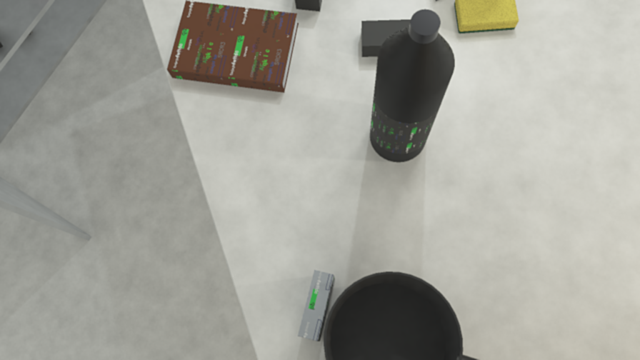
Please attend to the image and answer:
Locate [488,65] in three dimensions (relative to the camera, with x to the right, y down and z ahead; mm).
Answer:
(270, -184, 857)

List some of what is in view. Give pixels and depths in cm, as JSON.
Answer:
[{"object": "bottle", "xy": [409, 87], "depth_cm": 58.8}, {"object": "box", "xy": [316, 306], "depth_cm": 69.8}, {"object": "book", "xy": [233, 46], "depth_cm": 85.8}]

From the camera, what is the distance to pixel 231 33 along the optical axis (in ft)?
2.837

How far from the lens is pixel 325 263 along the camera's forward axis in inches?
30.69

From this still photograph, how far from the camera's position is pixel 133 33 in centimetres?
174.2

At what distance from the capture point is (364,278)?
0.677 meters

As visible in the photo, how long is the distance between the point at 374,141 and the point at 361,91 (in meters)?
0.104

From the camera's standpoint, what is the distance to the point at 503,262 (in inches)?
30.20

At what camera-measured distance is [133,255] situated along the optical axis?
1.532m

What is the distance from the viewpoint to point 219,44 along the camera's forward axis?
0.860 m

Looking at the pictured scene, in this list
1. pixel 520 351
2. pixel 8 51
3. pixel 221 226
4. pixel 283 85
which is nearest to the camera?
pixel 520 351

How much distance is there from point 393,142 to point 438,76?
0.562ft

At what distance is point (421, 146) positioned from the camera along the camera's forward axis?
0.777 m

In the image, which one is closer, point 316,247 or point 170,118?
point 316,247

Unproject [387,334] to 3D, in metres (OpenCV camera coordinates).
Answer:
(0.094, 0.215, 0.743)

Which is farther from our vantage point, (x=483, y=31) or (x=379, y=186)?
(x=483, y=31)

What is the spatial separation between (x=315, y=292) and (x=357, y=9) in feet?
1.580

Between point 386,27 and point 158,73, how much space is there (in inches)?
41.53
